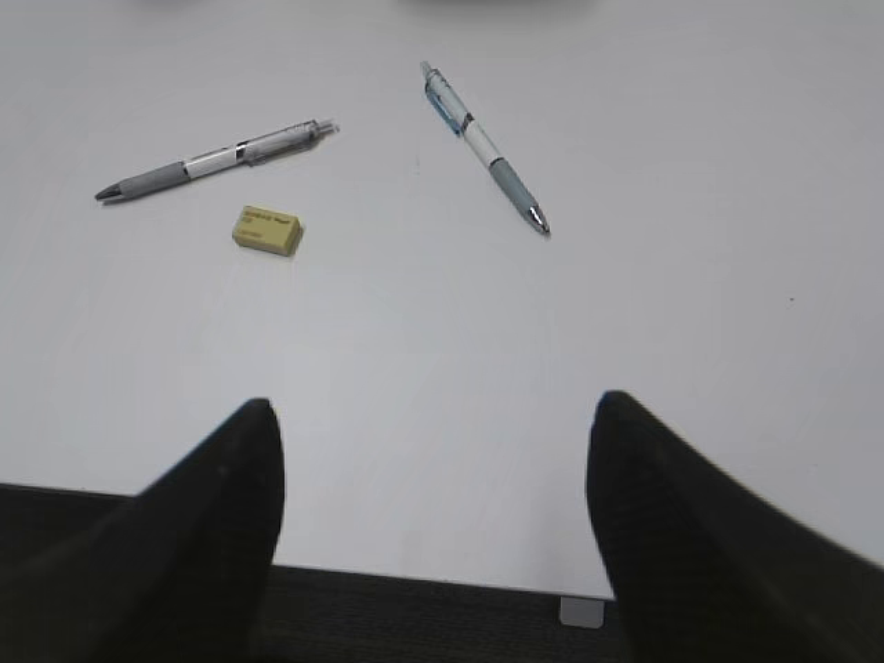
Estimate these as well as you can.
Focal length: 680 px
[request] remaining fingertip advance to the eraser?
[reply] 26.8 centimetres.
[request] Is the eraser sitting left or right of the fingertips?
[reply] Left.
